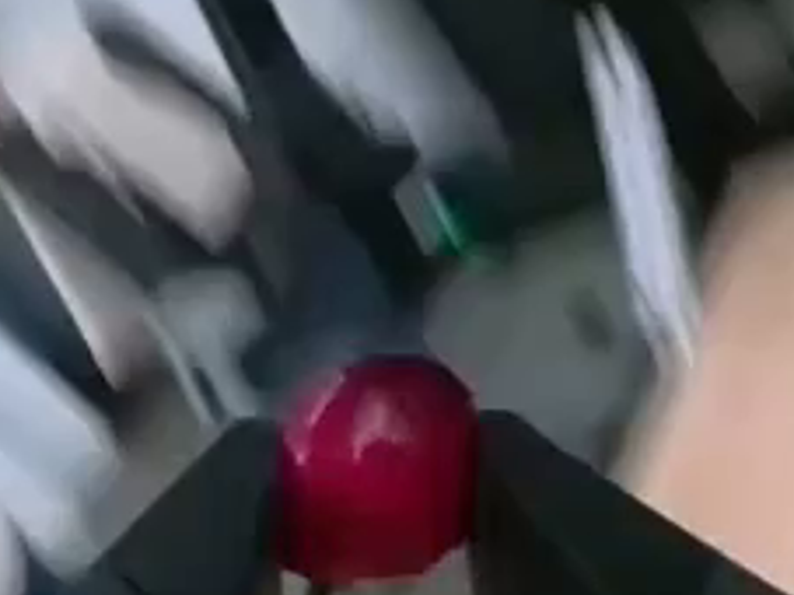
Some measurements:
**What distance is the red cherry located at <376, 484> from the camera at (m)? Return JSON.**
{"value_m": 0.093}

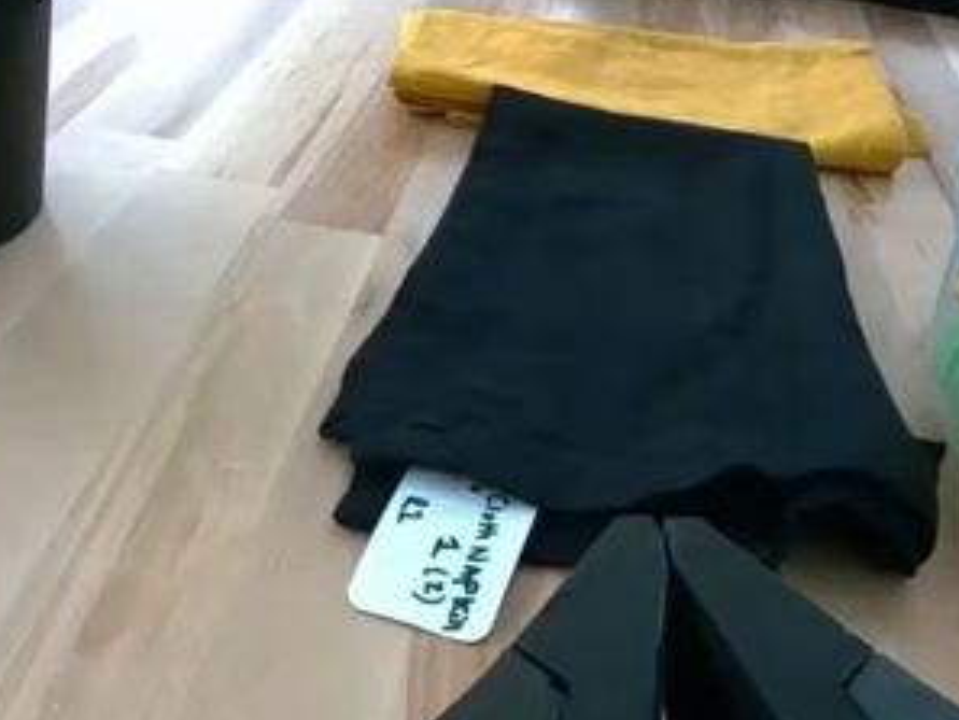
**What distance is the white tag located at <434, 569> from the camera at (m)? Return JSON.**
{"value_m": 0.252}

